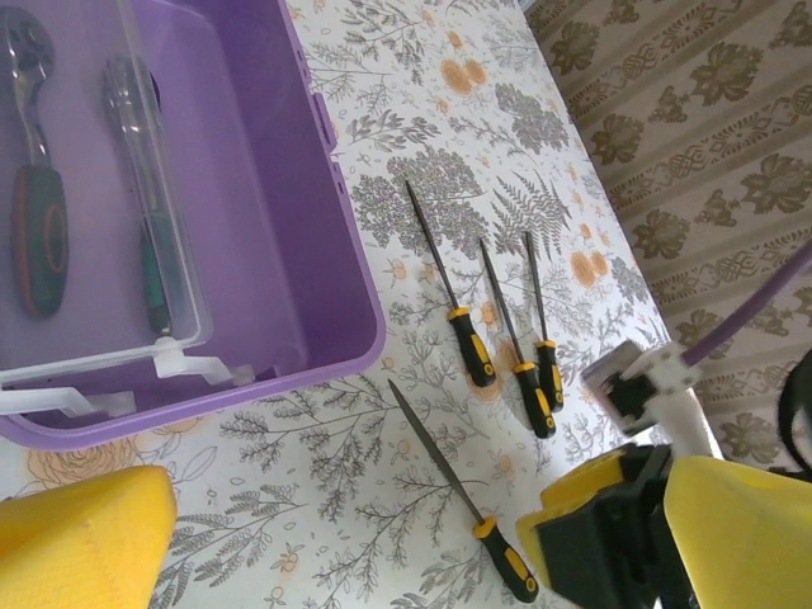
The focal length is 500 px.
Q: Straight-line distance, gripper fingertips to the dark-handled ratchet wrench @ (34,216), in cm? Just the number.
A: 22.0
